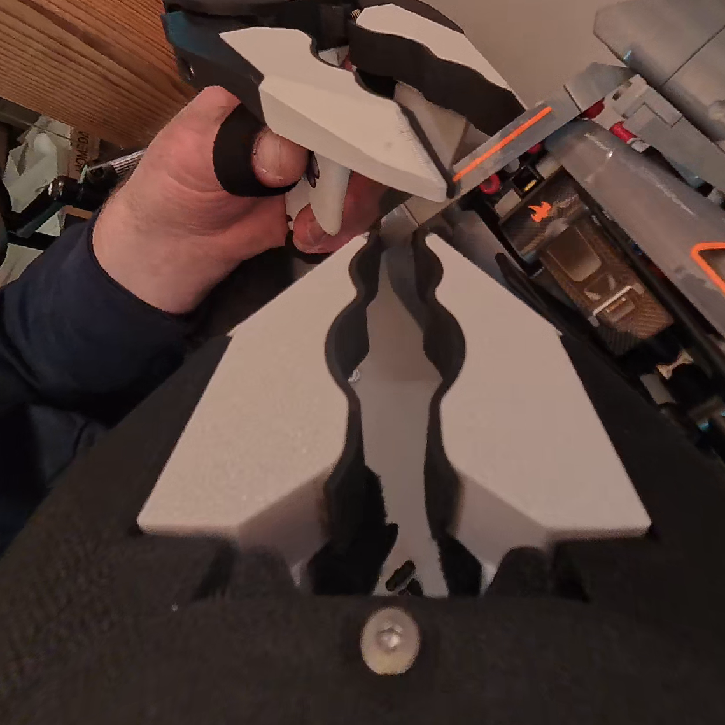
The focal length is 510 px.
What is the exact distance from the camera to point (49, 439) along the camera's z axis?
0.390m

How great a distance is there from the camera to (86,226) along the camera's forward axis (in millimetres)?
304

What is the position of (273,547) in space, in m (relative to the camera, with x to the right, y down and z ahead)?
(-0.011, 0.023, 0.070)

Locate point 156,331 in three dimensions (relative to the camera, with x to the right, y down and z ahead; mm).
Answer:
(-126, -22, 328)

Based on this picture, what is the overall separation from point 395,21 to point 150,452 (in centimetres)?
16.9

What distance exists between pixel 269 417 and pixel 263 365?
0.012 m

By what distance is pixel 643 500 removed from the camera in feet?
0.223

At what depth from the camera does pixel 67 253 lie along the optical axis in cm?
32.0

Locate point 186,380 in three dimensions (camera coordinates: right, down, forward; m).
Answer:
(-0.029, 0.002, 0.088)

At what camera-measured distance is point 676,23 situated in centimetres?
10.1

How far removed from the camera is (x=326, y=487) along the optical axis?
0.072 meters

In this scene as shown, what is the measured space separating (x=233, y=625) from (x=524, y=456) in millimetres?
42

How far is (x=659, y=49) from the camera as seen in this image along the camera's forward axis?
0.337 ft

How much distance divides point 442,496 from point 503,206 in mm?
81

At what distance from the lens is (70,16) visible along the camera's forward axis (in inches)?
20.25

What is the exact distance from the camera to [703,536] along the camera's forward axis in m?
0.064
